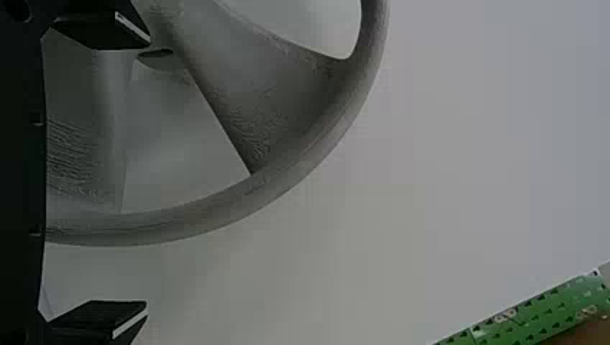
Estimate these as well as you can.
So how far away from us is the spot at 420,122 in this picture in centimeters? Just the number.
25.7
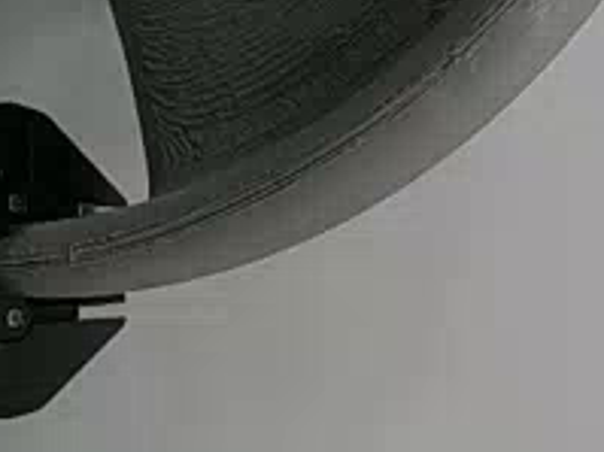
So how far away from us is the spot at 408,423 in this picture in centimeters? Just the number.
26.7
